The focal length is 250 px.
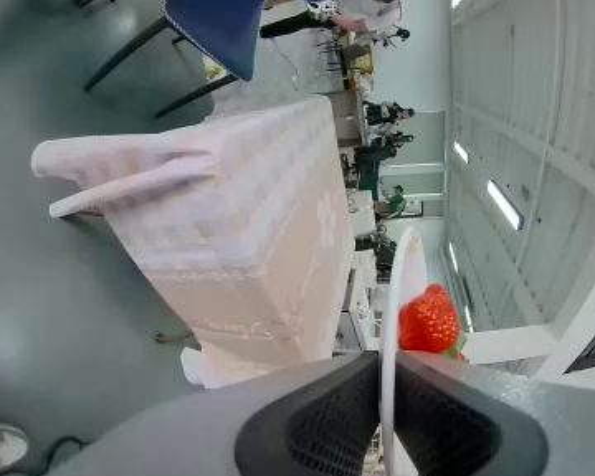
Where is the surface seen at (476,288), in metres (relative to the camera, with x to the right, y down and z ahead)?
(3.410, 1.045, 3.958)

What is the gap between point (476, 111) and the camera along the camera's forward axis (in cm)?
325.8

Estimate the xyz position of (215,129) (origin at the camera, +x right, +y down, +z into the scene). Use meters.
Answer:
(-0.120, -0.147, 0.346)

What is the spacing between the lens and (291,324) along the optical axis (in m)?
0.484

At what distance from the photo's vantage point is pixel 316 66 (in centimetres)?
327.7

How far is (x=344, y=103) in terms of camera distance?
3171mm

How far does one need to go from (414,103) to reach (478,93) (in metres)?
1.330

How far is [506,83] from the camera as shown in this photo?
2.294m

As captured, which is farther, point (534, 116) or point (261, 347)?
point (534, 116)

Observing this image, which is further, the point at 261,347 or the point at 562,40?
the point at 562,40

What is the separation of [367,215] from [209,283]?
4.028 m

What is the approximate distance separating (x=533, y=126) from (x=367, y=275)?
268.8 centimetres

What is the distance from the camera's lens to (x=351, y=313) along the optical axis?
6.046ft

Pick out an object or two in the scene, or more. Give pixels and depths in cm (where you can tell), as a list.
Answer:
- strawberry (430, 321): 10.7 cm
- plate (389, 351)
- table (252, 228): 39.0 cm

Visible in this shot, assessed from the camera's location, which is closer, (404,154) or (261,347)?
(261,347)

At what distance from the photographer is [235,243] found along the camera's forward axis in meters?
0.379

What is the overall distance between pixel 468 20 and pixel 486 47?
0.927 m

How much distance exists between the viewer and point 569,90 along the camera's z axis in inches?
45.45
